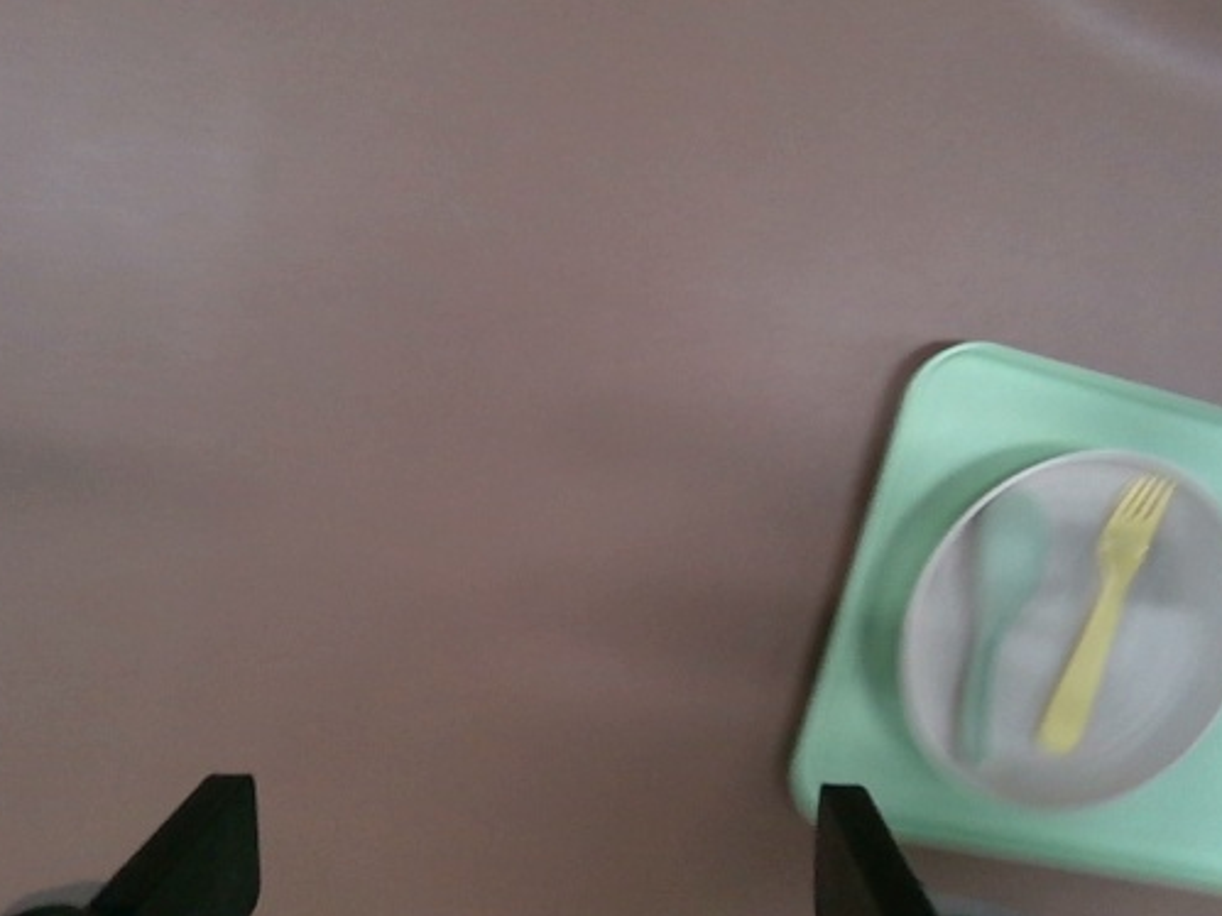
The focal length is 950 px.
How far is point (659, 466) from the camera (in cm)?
47.1
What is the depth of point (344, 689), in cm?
46.7
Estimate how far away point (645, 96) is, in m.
0.439
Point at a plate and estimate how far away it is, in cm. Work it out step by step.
Position in the image: (1179, 615)
Edge pixels: (977, 787), (1177, 473)
Span in the image = √((1177 - 977)² + (787 - 473)²) = 372 px
Actual span ≈ 19.8 cm
Distance = focal length · actual span / span in the image = 950 · 19.8 / 372 = 50.6 cm
